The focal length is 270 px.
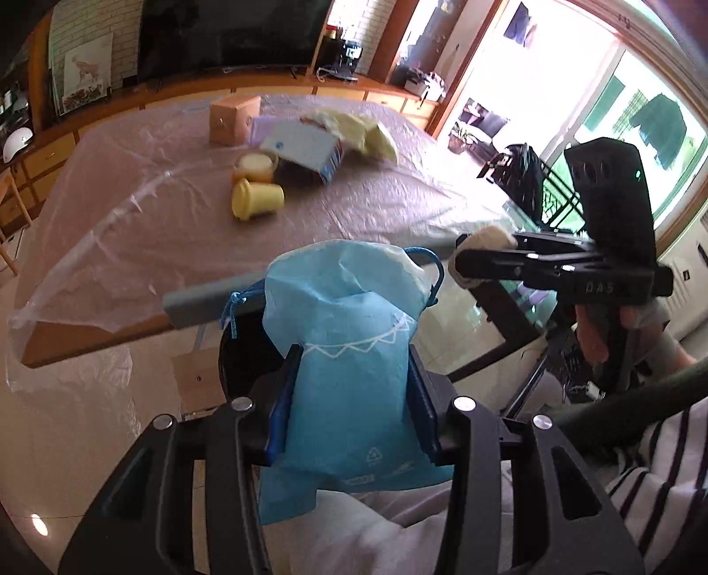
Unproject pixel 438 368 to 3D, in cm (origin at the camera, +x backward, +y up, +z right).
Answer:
(-112.3, -35.1, 38.7)

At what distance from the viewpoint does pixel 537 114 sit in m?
1.926

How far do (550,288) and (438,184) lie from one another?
0.967ft

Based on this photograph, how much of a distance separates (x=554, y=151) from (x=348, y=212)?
233.3 cm

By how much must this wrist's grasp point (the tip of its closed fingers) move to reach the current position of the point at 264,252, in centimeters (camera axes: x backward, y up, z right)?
(-7.8, 6.4, -6.8)

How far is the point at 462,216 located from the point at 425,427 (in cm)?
32.3

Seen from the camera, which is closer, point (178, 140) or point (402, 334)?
point (402, 334)

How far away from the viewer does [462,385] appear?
3.424ft

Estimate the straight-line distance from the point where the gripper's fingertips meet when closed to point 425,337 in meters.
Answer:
1.142

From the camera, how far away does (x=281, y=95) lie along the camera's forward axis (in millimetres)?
427

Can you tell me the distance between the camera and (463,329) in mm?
1296

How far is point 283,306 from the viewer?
0.111 metres

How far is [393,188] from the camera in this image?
31.8cm

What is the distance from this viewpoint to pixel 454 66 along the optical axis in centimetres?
177.7

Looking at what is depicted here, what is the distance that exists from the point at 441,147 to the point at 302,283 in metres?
0.500

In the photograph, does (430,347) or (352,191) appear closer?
(352,191)

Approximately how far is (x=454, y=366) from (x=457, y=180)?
97.3 cm

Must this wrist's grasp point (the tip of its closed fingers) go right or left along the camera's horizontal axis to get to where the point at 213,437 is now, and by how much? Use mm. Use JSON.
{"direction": "left", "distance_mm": 36}

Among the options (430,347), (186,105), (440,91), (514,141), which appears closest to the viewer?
(186,105)

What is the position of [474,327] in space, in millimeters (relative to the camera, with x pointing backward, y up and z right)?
(-1322, -204, 648)

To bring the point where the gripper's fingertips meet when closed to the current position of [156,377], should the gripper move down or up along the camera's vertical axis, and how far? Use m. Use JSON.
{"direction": "down", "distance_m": 0.237}

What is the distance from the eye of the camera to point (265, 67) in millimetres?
1407

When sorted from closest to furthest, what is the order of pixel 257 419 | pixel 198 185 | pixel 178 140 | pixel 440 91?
pixel 257 419 < pixel 198 185 < pixel 178 140 < pixel 440 91

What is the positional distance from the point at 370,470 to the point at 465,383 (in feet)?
3.775

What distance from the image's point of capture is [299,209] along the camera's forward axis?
24.7 centimetres

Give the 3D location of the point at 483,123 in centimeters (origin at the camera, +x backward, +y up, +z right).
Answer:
(-270.2, 212.2, 169.2)
